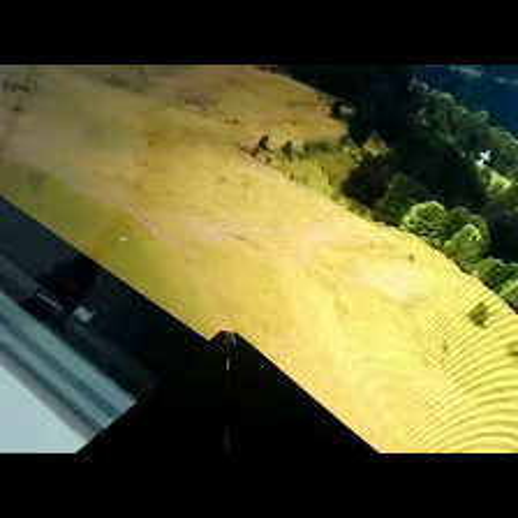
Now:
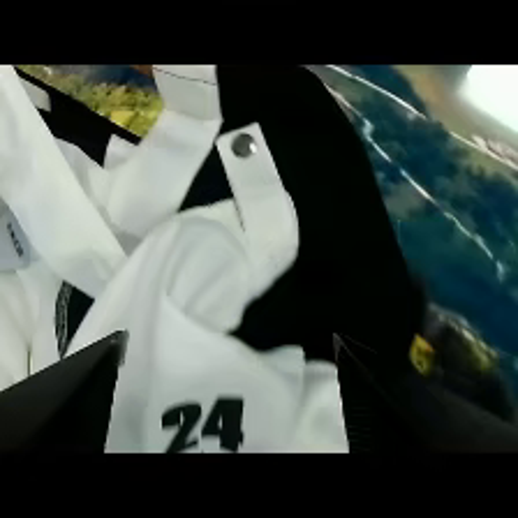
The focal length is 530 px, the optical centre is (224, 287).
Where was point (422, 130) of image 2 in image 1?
out of view
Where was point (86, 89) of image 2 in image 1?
out of view
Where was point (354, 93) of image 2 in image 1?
out of view
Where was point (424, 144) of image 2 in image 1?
out of view
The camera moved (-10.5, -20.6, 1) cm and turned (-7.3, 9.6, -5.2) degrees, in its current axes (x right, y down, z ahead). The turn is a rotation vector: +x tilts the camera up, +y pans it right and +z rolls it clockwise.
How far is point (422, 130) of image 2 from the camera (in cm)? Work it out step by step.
In image 1: out of view, so can't triangulate
Estimated depth ≈ 33.2 cm
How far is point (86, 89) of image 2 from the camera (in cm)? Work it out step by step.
In image 1: out of view, so can't triangulate
Estimated depth ≈ 38.0 cm
